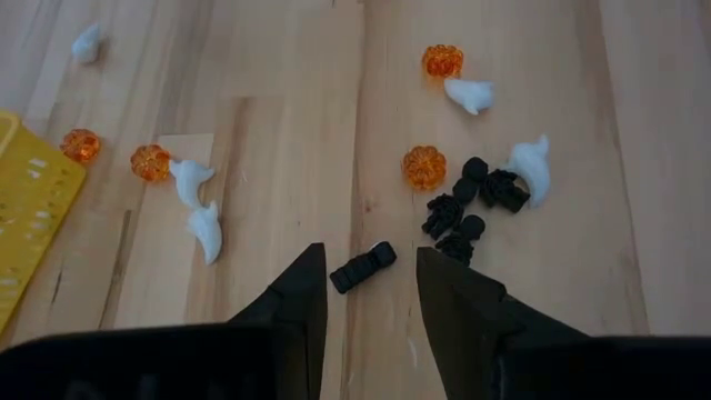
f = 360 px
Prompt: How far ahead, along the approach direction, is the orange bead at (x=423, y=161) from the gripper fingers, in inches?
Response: 3in in the pointing direction.

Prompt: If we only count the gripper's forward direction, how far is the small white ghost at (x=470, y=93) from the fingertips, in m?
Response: Around 0.10m forward.

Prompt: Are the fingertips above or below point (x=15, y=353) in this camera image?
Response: In the camera image, the fingertips are above point (x=15, y=353).

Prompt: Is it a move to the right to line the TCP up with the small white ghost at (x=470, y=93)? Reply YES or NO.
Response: YES

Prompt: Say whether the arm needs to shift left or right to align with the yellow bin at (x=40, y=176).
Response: Confirmed: left.

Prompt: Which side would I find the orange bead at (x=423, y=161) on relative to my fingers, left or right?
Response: For the orange bead at (x=423, y=161), it's right.

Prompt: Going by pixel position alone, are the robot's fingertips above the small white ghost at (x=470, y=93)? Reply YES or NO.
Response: NO.

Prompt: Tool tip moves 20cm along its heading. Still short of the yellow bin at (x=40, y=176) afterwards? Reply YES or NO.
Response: NO

